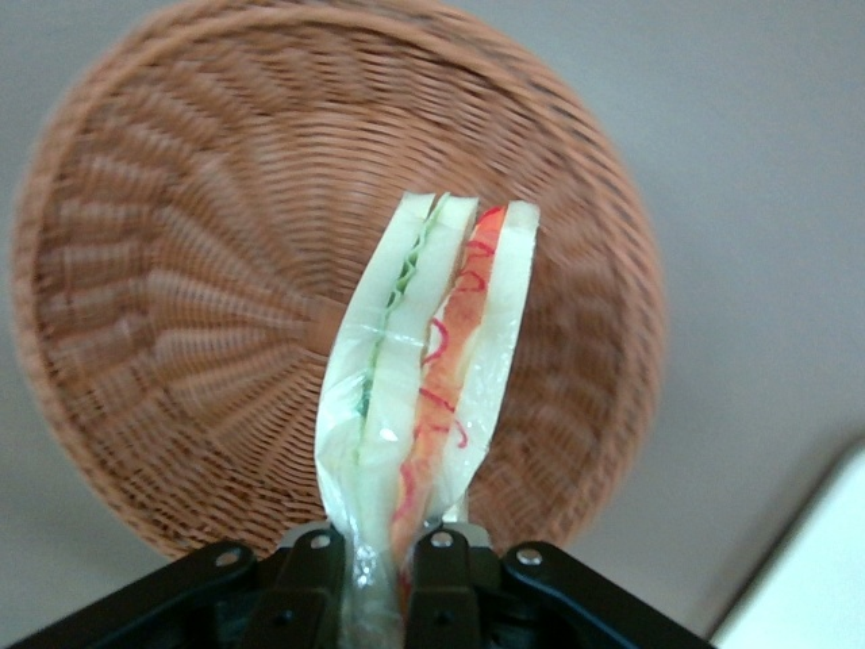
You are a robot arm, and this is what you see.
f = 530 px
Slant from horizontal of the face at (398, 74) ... 65 deg
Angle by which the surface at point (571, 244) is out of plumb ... 28 deg
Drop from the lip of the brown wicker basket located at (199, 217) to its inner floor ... 0.049 m
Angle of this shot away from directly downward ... 15 deg
